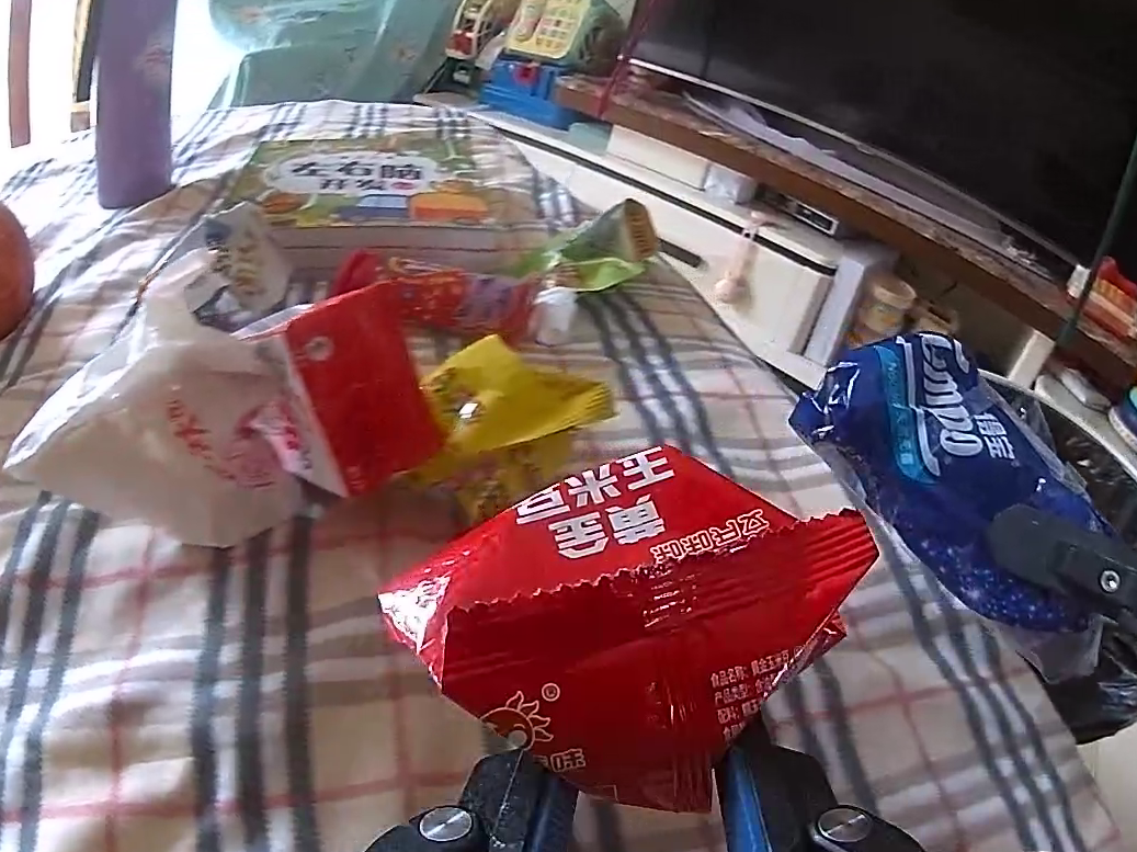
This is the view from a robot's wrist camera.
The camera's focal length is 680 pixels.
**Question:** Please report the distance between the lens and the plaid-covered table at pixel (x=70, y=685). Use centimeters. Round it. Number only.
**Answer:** 13

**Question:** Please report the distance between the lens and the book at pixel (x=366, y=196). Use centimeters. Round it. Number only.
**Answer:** 33

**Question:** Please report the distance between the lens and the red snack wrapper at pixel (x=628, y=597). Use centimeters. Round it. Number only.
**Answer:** 9

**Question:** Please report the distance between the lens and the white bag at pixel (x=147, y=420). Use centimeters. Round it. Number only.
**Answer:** 13

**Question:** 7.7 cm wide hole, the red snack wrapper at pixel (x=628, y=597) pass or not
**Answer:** Yes

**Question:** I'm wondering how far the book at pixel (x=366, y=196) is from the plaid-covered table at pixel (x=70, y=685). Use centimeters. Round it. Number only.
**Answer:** 30

